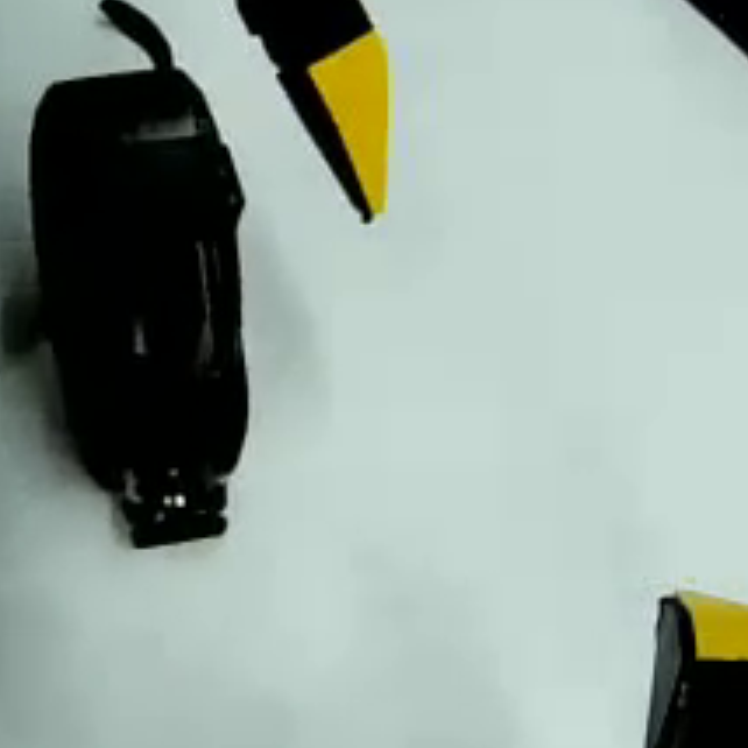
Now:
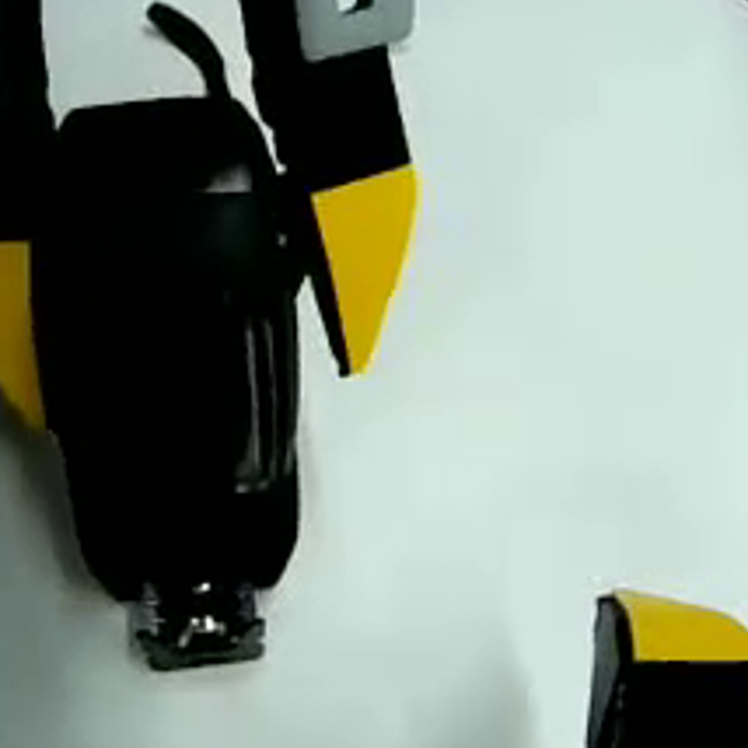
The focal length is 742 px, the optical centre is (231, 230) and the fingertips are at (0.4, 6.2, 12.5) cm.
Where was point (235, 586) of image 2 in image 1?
[198, 469]
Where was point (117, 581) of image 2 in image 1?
[102, 469]
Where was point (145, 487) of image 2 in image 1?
[126, 388]
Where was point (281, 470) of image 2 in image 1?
[231, 360]
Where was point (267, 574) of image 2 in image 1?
[224, 459]
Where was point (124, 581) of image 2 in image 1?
[108, 469]
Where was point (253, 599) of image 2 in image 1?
[214, 480]
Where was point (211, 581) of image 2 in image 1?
[183, 474]
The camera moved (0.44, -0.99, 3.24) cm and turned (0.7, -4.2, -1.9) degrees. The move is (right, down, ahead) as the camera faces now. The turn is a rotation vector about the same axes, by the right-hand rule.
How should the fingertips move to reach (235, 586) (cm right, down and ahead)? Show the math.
Match in image 1: (198, 469)
Lens distortion: too large to triangulate
Depth ≈ 13.7 cm
Right of the camera ≈ 0.1 cm
Down from the camera ≈ 7.2 cm
Offset = (right, down, depth) − fingertips = (0.1, 7.2, 13.7) − (0.4, 6.2, 12.5) = (-0.3, 1.0, 1.2) cm
Between the fingers? maybe
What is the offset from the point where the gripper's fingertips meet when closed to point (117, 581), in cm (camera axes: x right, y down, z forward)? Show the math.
Match in image 1: (102, 469)
Lens distortion: too large to triangulate
Depth ≈ 14.5 cm
Right of the camera ≈ -2.4 cm
Down from the camera ≈ 7.5 cm
Offset = (right, down, depth) − fingertips = (-2.4, 7.5, 14.5) − (0.4, 6.2, 12.5) = (-2.8, 1.3, 2.0) cm
Between the fingers? no
